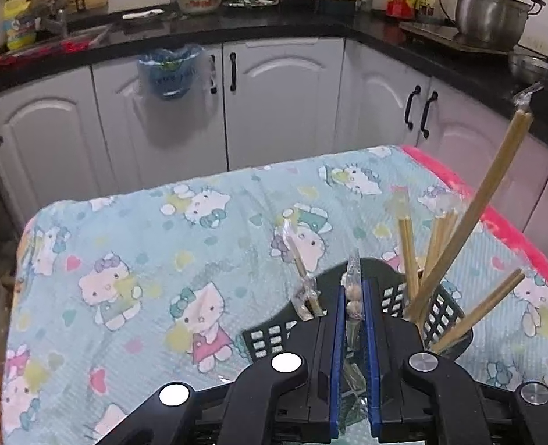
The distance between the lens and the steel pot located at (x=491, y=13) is 72.0 cm.
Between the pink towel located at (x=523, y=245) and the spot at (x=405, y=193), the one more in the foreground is the pink towel located at (x=523, y=245).
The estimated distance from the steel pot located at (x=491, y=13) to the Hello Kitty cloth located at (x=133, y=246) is 100.8 cm.
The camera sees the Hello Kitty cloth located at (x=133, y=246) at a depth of 49.7 cm.
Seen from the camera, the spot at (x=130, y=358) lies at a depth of 36.4 cm.
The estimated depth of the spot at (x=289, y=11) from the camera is 118.7 cm.
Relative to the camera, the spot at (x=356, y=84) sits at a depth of 108.2 cm.
